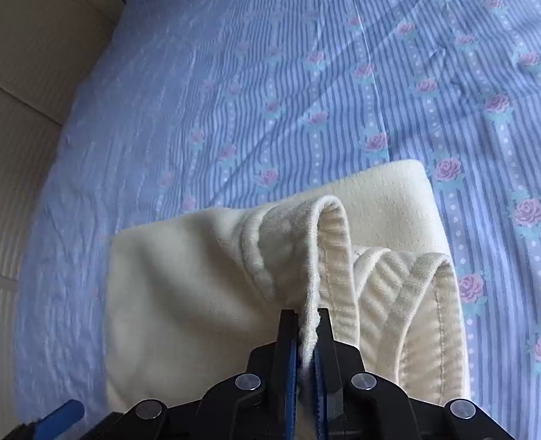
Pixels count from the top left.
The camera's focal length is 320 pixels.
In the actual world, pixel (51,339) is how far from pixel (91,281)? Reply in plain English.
Roughly 22.4 cm in a straight line.

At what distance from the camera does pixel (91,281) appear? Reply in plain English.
Around 44.0 cm.

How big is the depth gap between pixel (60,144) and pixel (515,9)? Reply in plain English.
My estimate is 73.2 cm.

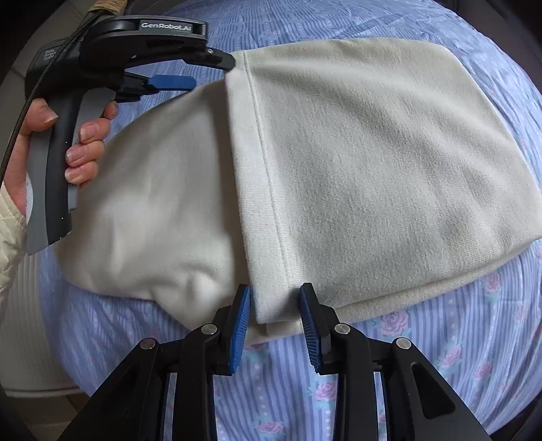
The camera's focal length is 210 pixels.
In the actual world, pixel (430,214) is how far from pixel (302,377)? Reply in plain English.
Roughly 14.3 cm in a straight line.

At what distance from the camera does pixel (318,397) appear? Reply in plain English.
Around 11.9 cm.

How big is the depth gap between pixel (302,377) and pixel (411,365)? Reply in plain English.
My estimate is 7.5 cm.

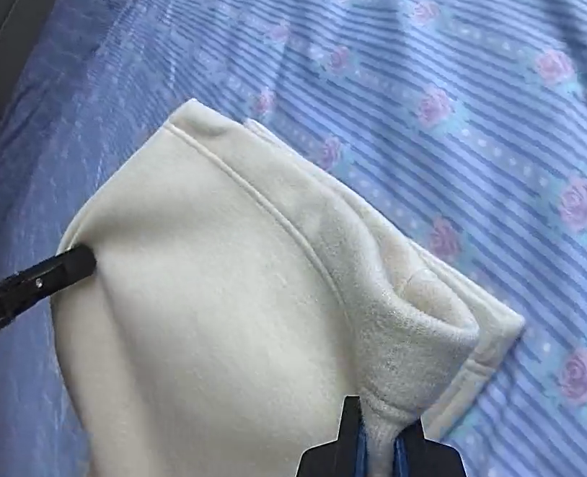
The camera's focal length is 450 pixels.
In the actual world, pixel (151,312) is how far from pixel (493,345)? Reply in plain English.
Roughly 15.3 cm in a straight line.

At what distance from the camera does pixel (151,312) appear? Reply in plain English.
Around 20.3 cm.

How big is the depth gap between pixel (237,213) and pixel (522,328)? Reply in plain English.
My estimate is 3.3 cm.

